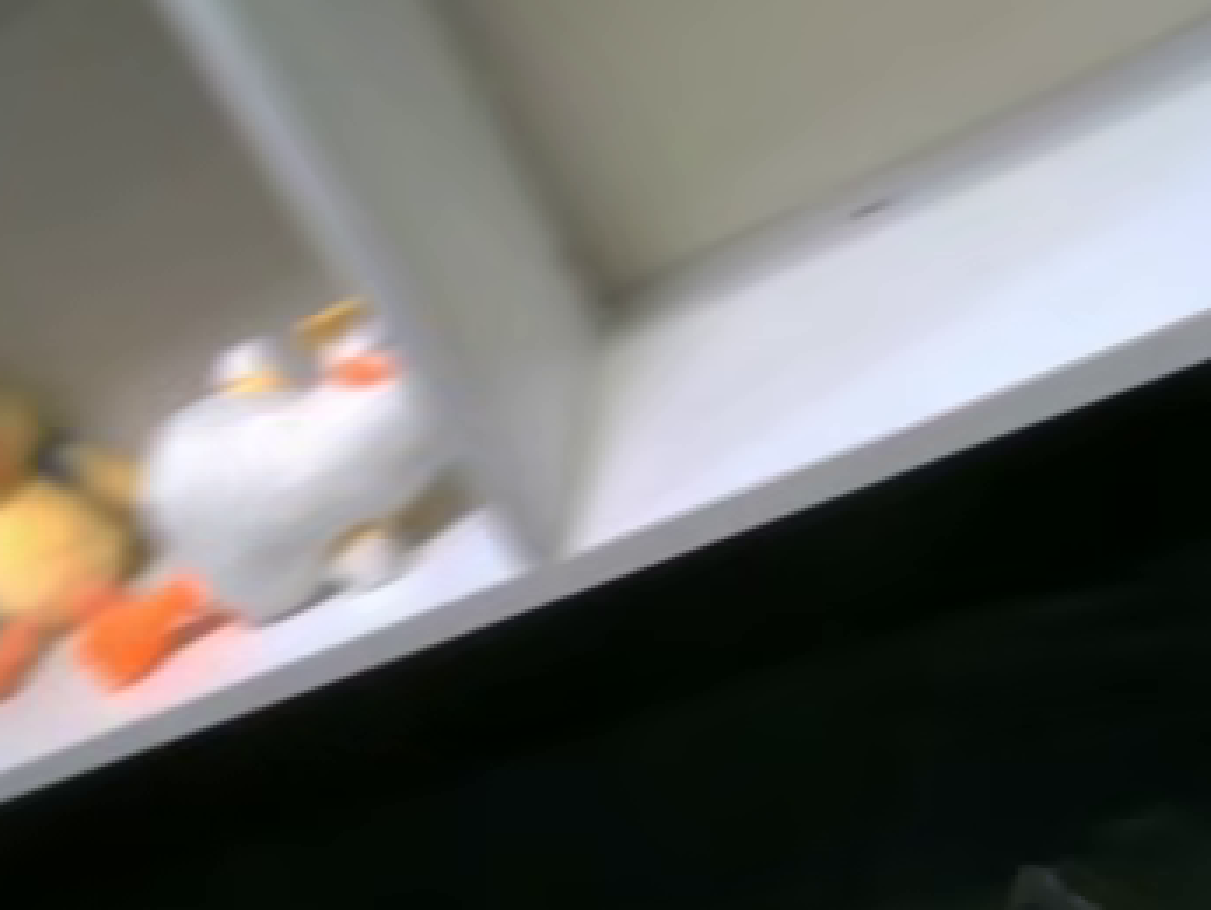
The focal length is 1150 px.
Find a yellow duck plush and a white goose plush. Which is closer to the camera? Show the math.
Yellow duck plush: pixel (22, 565), depth ≈ 48.2 cm
White goose plush: pixel (288, 467), depth ≈ 36.0 cm
Compare the depths: 36.0 < 48.2
Closer: white goose plush
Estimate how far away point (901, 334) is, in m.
0.331
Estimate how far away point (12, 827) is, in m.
0.603
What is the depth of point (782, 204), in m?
0.462
